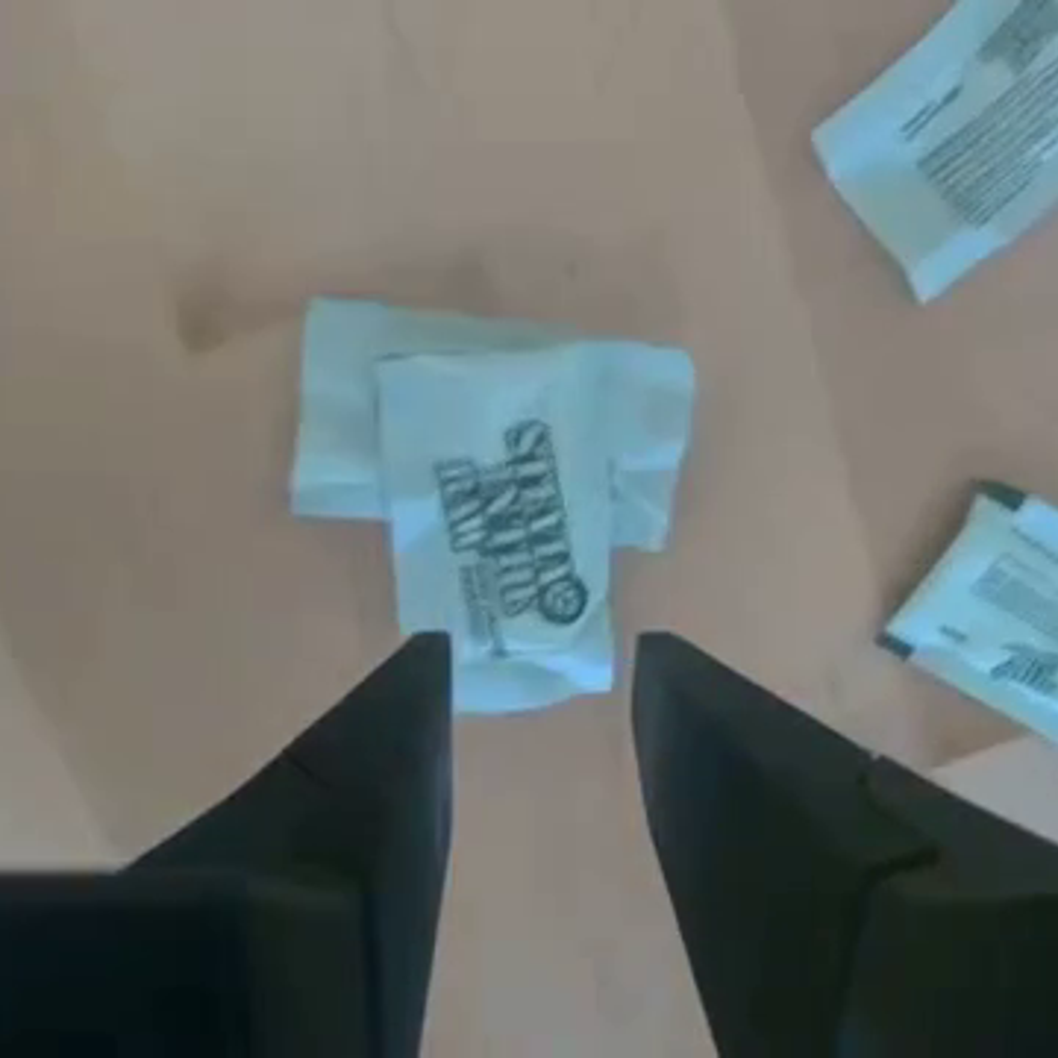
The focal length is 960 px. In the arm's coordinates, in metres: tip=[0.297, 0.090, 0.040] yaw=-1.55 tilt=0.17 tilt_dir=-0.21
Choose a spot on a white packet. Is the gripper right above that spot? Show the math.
White packet: at (498, 483)
Spot straight below the gripper: (489, 594)
Gap right in the picture ≈ 0.001 m
Gap up in the picture ≈ 0.018 m
Picture right, in the arm's axes = (cos(yaw), sin(yaw)) = (cos(-1.55), sin(-1.55)) = (0.021, -1.000)
Picture up, in the arm's axes = (-sin(yaw), cos(yaw)) = (1.000, 0.021)
Move = gap right * picture right + gap up * picture up = 0.001 * (0.021, -1.000) + 0.018 * (1.000, 0.021) = (0.018, -0.001) m
New position = tip + move = (0.297, 0.090) + (0.018, -0.001) = (0.315, 0.089) m
Distance to move = sqrt(0.018^2 + (-0.001)^2) = 0.018 m
Lined up (within 0.02 m)? 0.018 < 0.02, so yes
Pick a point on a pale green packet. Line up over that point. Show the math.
Pale green packet: at (1044, 618)
Spot straight below the gripper: (489, 594)
Gap right in the picture ≈ 0.098 m
Gap up in the picture ≈ -0.007 m
Picture right, in the arm's axes = (cos(yaw), sin(yaw)) = (cos(-1.55), sin(-1.55)) = (0.021, -1.000)
Picture up, in the arm's axes = (-sin(yaw), cos(yaw)) = (1.000, 0.021)
Move = gap right * picture right + gap up * picture up = 0.098 * (0.021, -1.000) + (-0.007) * (1.000, 0.021) = (-0.005, -0.098) m
New position = tip + move = (0.297, 0.090) + (-0.005, -0.098) = (0.292, -0.008) m
Distance to move = sqrt((-0.005)^2 + (-0.098)^2) = 0.098 m
Lined up already (within 0.02 m)? 0.098 >= 0.02, so no
